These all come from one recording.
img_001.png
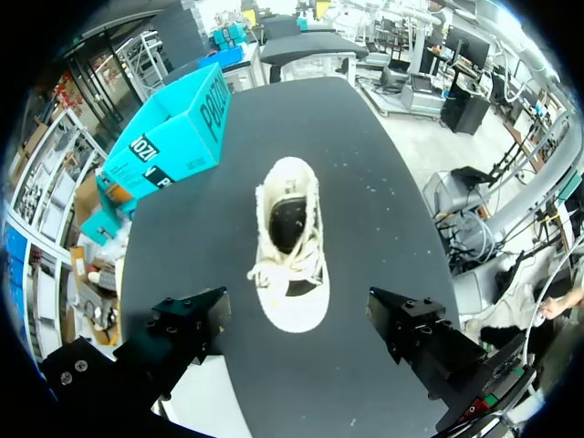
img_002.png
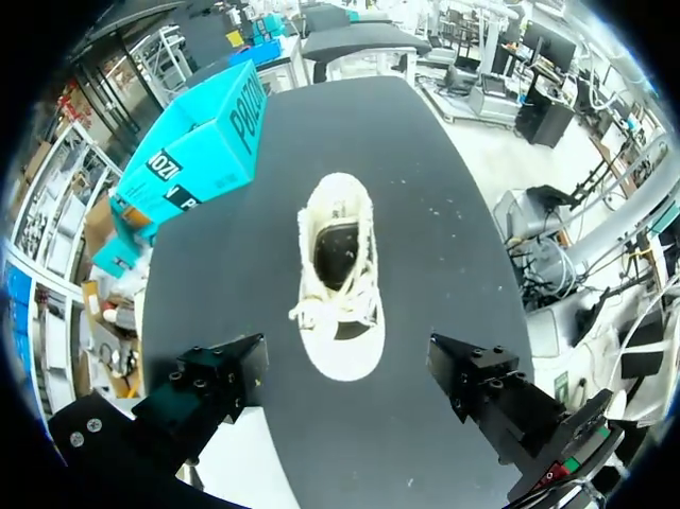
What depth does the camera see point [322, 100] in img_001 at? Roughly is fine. Maybe 475mm.
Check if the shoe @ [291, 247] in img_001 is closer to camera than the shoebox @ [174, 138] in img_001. Yes.
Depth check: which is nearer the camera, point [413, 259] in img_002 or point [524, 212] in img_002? Point [413, 259] in img_002 is closest.
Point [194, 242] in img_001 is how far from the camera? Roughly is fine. Point [194, 242] in img_001 sits about 324mm away.
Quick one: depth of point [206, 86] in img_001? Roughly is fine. Around 343mm.
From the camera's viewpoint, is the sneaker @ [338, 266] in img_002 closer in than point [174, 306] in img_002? Yes.
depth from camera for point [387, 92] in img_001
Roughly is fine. 1621mm from the camera.
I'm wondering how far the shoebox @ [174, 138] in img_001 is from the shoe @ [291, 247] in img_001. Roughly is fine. roughly 314mm
